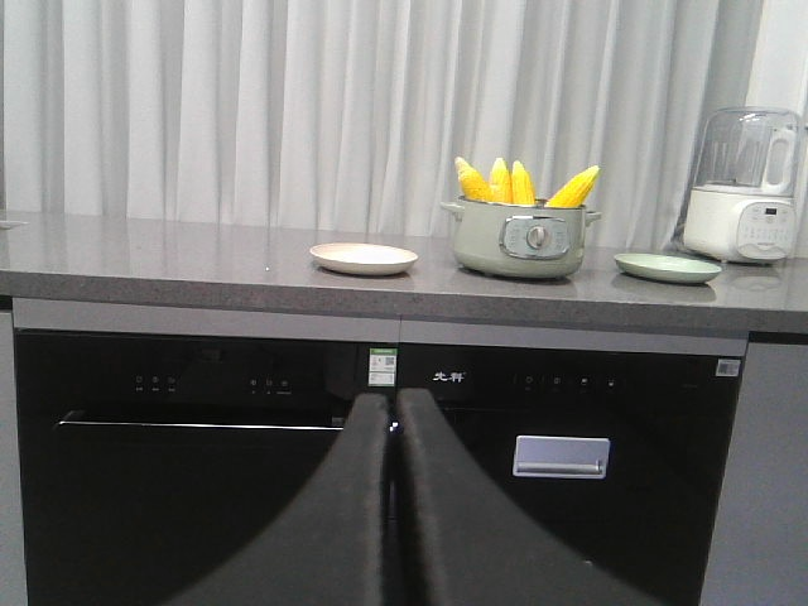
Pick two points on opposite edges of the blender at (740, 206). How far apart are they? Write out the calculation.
Real span ≈ 35.1 cm
Endpoints: (738, 260), (746, 108)
Span in the image = √((746 − 738)² + (260 − 108)²) = 152 px
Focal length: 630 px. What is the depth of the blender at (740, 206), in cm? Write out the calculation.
Depth = focal length × real span / span in the image = 630 × 35.1 / 152 = 145.5 cm
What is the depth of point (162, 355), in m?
0.95
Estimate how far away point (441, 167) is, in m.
1.52
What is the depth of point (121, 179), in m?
1.52
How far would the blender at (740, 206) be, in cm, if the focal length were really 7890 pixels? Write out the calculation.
Depth = focal length × real span / span in the image = 7890 × 35.1 / 152 = 1822.0 cm
